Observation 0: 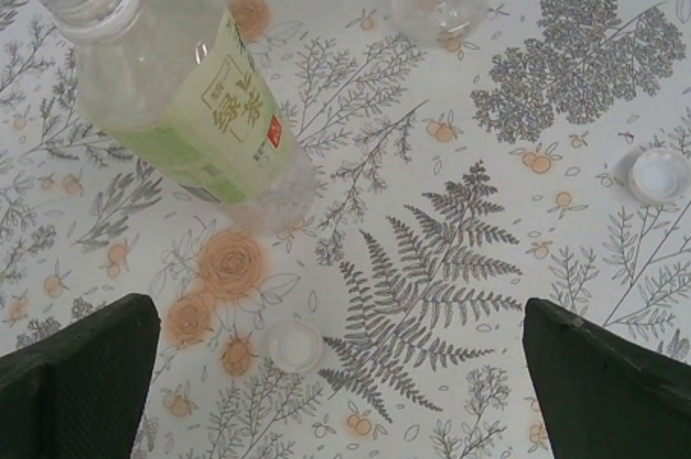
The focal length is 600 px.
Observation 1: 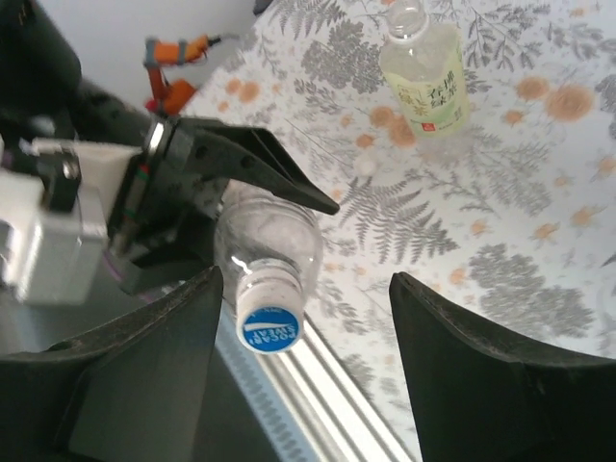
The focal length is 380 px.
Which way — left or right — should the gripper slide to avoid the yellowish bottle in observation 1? left
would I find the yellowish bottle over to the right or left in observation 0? left
